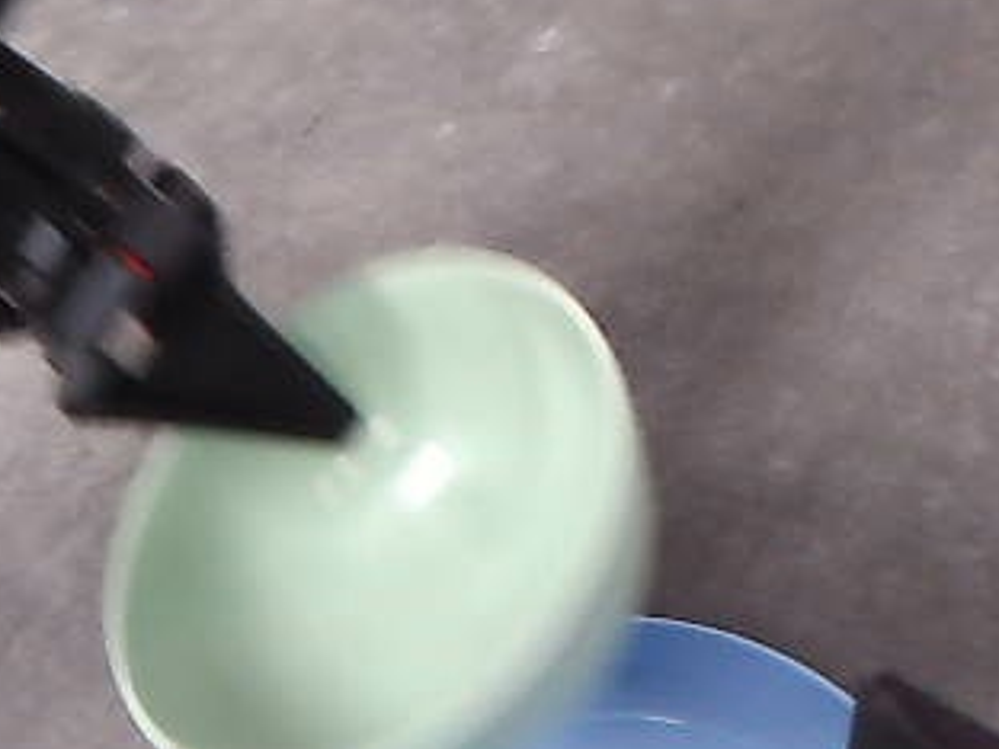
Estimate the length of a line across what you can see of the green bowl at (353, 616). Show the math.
True span ≈ 14.2 cm
Edge pixels: (112, 667), (628, 410)
Span in pixels = √((628 - 112)² + (667 - 410)²) = 576 px
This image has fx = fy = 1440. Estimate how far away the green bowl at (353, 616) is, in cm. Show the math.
Depth = focal length · true span / span in pixels = 1440 · 14.2 / 576 = 35.5 cm
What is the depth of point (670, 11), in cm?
66.4
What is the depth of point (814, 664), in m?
0.424
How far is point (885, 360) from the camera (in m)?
0.489
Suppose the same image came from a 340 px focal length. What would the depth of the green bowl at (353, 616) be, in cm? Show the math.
Depth = focal length · true span / span in pixels = 340 · 14.2 / 576 = 8.4 cm
